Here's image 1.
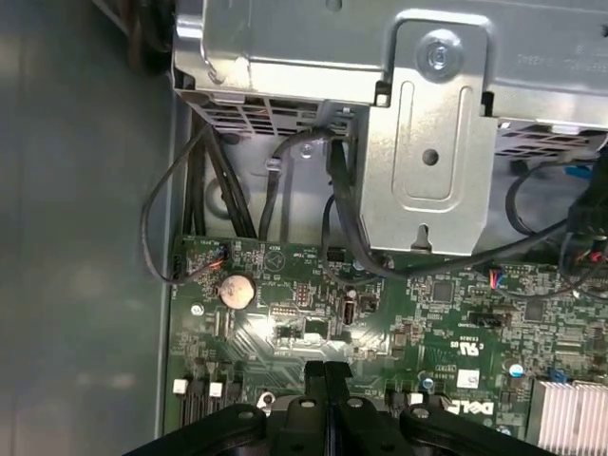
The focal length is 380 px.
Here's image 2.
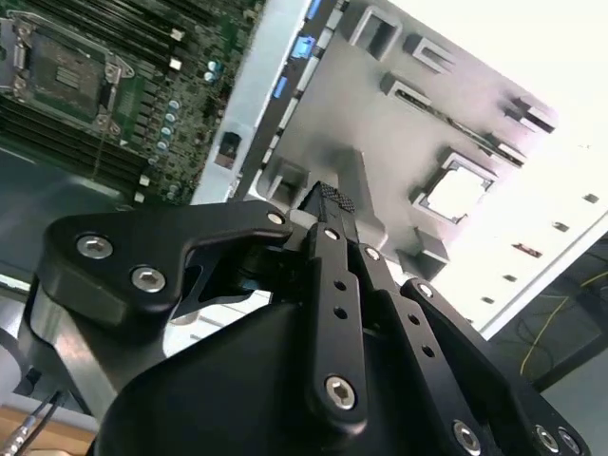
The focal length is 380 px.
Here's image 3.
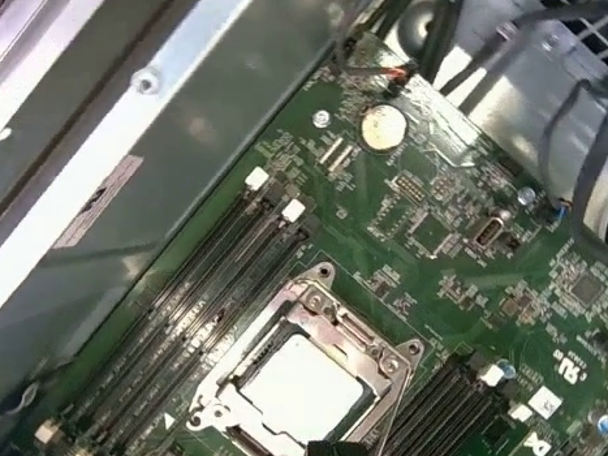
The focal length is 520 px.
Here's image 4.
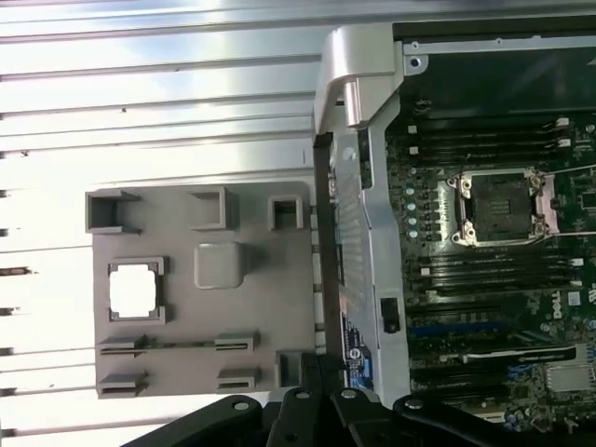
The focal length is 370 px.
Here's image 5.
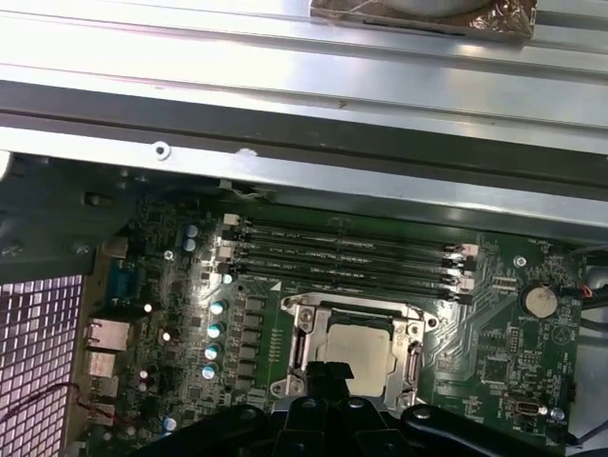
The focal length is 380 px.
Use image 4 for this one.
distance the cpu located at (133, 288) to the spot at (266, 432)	0.287 metres
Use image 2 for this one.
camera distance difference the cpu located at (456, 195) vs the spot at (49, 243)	0.293 metres
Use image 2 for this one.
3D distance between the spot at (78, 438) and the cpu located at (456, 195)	1.038 metres
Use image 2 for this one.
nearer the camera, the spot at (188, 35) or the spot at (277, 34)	The spot at (277, 34)
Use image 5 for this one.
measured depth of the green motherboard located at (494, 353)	0.247 metres
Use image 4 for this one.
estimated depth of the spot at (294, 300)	0.368 metres
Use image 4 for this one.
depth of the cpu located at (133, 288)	0.349 metres
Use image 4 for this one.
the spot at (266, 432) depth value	0.103 metres
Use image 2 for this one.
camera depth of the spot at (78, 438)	0.906 metres
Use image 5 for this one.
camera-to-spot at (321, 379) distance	0.141 metres
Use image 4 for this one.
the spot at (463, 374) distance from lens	0.354 metres
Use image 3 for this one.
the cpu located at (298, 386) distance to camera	0.236 metres
